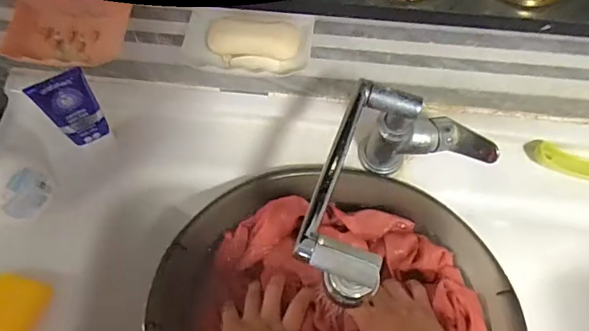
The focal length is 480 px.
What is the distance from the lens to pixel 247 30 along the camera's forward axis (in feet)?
1.60

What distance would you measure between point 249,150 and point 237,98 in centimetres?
6.9

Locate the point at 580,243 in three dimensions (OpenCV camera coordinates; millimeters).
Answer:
(394, 107, 655)

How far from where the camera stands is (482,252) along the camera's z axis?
21.67 inches

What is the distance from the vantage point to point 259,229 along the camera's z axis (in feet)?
1.90

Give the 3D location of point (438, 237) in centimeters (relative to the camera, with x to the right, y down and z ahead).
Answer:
(17.7, 8.8, 58.4)

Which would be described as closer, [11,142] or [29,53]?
[29,53]

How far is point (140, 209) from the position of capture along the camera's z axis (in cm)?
61.3

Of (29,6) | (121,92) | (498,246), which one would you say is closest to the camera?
(29,6)

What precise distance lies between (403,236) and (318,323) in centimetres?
15.1

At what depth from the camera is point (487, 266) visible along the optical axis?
547 mm

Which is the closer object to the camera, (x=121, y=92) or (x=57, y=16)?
(x=57, y=16)

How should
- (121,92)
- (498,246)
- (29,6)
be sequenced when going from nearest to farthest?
(29,6) → (121,92) → (498,246)

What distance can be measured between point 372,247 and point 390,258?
2.4 cm

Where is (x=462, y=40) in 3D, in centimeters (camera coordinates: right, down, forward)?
(18.0, -13.3, 50.7)

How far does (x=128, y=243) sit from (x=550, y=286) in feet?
1.92

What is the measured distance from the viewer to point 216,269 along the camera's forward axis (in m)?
0.56

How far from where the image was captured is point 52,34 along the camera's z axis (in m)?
0.52

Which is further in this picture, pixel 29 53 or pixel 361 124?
pixel 361 124

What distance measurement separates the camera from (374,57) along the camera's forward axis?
1.778 feet

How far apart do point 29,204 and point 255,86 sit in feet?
0.99

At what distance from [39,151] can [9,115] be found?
0.07 metres

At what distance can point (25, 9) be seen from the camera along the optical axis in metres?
0.51
